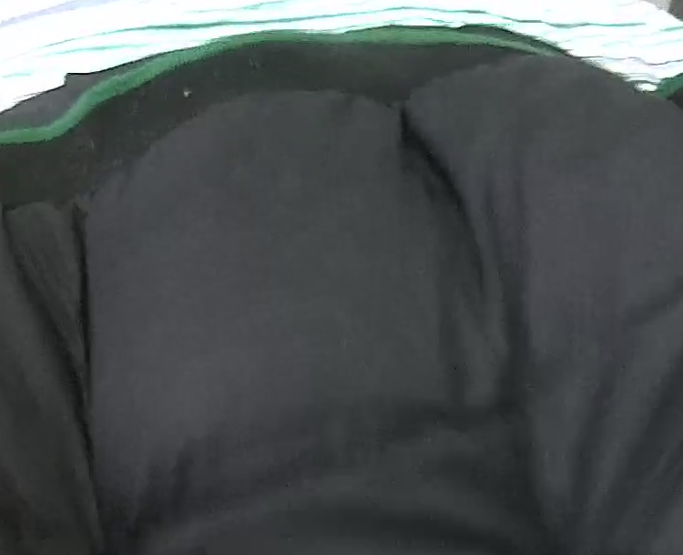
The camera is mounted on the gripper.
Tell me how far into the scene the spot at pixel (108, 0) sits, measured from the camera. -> Approximately 47.3 centimetres
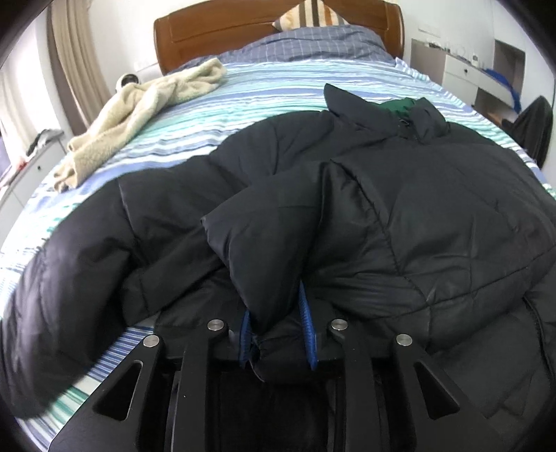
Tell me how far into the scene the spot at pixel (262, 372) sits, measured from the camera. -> Approximately 8.9 centimetres
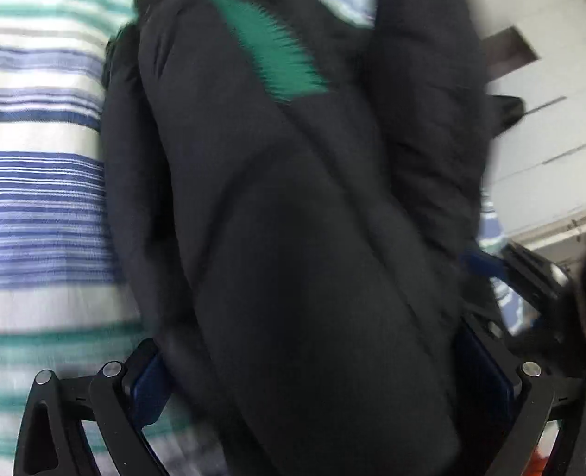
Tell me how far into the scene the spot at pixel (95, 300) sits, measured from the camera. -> Approximately 10.0 centimetres
